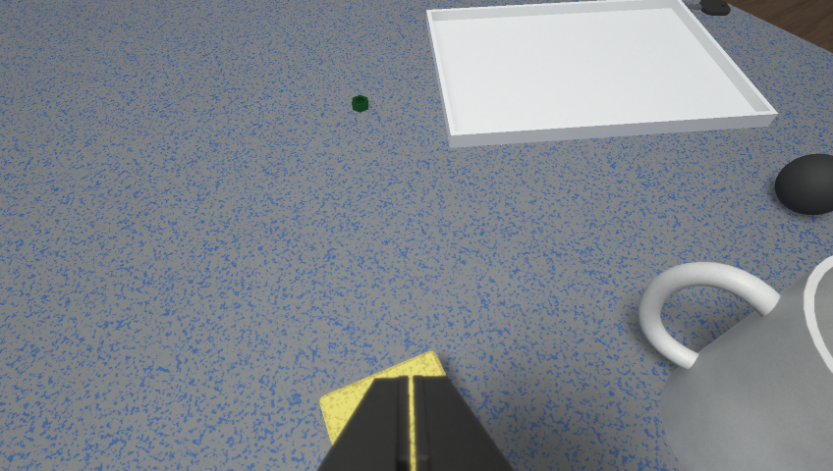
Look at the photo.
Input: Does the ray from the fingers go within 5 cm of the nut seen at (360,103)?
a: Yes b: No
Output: b
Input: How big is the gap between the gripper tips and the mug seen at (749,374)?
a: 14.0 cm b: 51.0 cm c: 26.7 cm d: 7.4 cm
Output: a
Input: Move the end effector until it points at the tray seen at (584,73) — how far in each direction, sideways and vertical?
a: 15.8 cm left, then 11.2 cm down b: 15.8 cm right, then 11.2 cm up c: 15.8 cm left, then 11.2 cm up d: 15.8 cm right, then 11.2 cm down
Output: b
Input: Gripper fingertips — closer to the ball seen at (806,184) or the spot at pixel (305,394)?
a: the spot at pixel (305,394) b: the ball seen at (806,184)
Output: a
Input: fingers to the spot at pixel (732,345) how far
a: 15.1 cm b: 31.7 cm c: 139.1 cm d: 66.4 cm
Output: a
